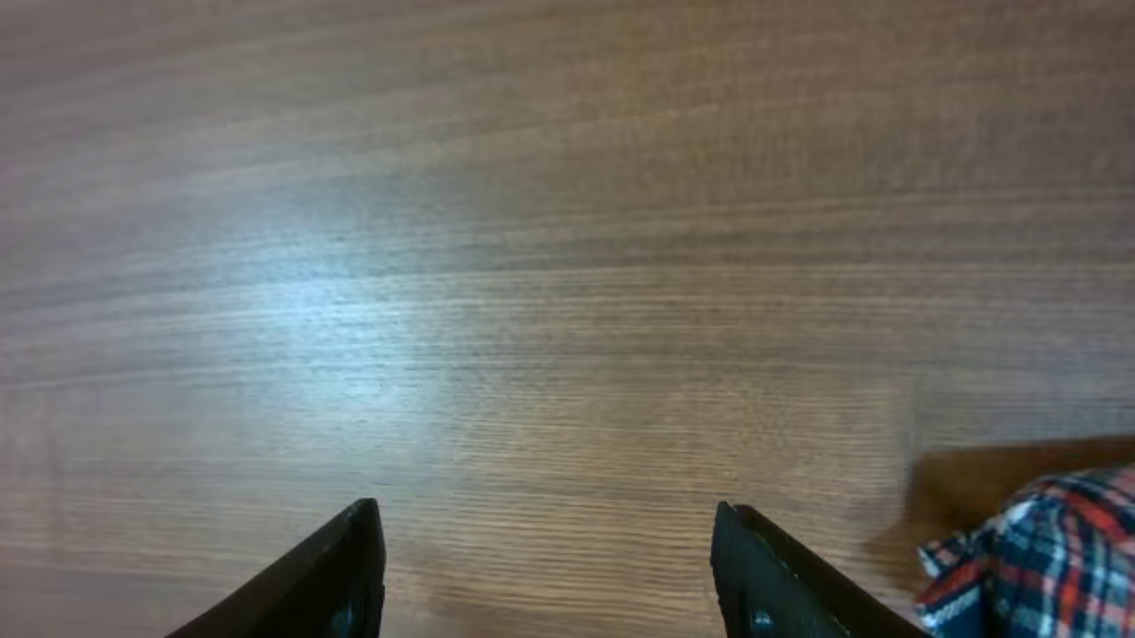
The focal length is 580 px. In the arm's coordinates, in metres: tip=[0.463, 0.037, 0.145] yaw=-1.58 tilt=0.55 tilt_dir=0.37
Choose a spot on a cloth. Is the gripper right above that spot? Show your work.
Cloth: at (1034, 576)
Where the gripper would land: (642, 428)
Gap right in the image ≈ 0.127 m
Gap up in the image ≈ -0.039 m
Image right, in the arm's axes = (cos(yaw), sin(yaw)) = (cos(-1.58), sin(-1.58)) = (-0.009, -1.000)
Image up, in the arm's axes = (-sin(yaw), cos(yaw)) = (1.000, -0.009)
Move = gap right × image right + gap up × image up = 0.127 × (-0.009, -1.000) + (-0.039) × (1.000, -0.009) = (-0.040, -0.127) m
Goal = tip + move = (0.463, 0.037) + (-0.040, -0.127) = (0.423, -0.090) m
Length of the move = √((-0.040)² + (-0.127)²) = 0.133 m
Lined up (within 0.02 m)? 0.133 ≥ 0.02, so no
